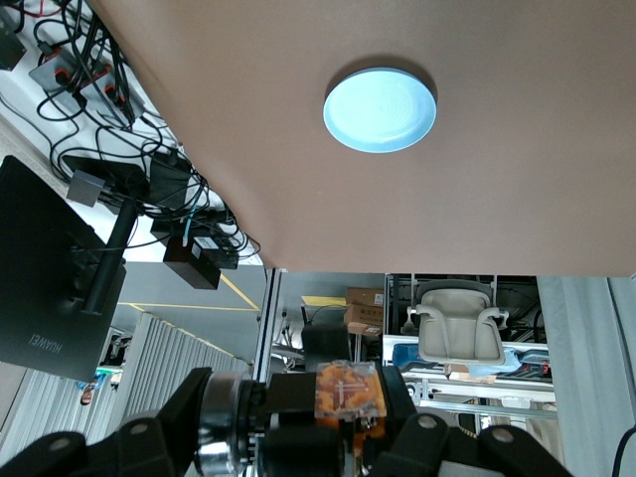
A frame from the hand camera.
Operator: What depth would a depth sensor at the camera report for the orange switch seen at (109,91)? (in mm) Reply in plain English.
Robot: Approximately 647 mm.
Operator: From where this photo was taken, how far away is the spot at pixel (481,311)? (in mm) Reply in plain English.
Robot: About 2310 mm.
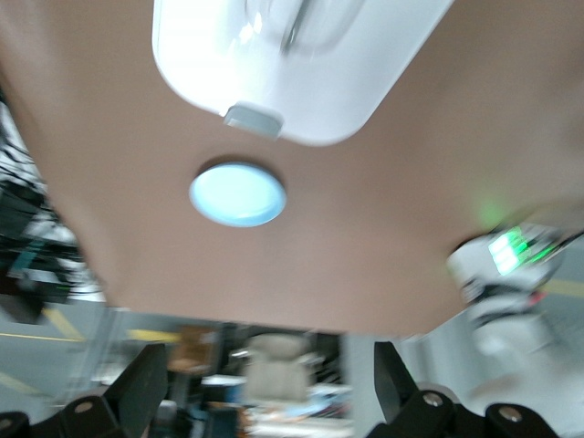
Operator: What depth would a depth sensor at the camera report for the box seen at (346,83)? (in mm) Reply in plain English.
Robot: Approximately 369 mm.
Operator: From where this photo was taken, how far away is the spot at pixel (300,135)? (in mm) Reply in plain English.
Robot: About 420 mm.
